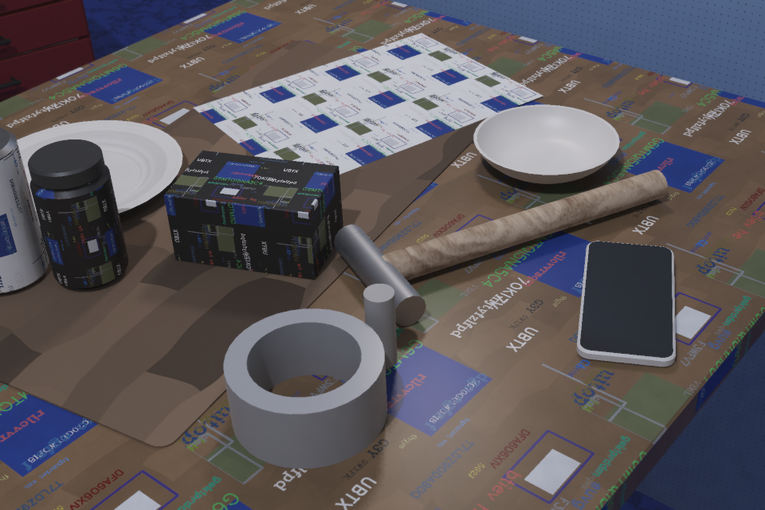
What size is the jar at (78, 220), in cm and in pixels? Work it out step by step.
True size ≈ 11.8 cm
Opposite edges: (61, 140), (93, 287)
Size in the image = √((93 - 61)² + (287 - 140)²) = 150 px
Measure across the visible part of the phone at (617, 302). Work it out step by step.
True size ≈ 6.8 cm
Opposite edges: (581, 299), (674, 307)
Size in the image = √((674 - 581)² + (307 - 299)²) = 93 px
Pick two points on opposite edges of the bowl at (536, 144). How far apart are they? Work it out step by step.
True size ≈ 12.9 cm
Opposite edges: (475, 144), (618, 144)
Size in the image = 618 - 475 = 143 px
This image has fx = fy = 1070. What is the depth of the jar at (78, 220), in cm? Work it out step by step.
Distance = focal length · true size / size in the image = 1070 · 11.8 / 150 = 84.2 cm
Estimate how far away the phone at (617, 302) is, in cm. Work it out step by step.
Distance = focal length · true size / size in the image = 1070 · 6.8 / 93 = 78.2 cm
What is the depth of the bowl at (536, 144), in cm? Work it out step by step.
Distance = focal length · true size / size in the image = 1070 · 12.9 / 143 = 96.5 cm
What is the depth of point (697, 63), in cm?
126.2
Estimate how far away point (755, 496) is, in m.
1.53
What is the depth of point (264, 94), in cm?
113.0
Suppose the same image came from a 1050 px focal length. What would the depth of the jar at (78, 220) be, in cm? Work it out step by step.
Distance = focal length · true size / size in the image = 1050 · 11.8 / 150 = 82.6 cm
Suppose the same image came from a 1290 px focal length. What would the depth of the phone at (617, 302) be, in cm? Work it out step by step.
Distance = focal length · true size / size in the image = 1290 · 6.8 / 93 = 94.3 cm
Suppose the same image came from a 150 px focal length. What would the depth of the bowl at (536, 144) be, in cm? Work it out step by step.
Distance = focal length · true size / size in the image = 150 · 12.9 / 143 = 13.5 cm
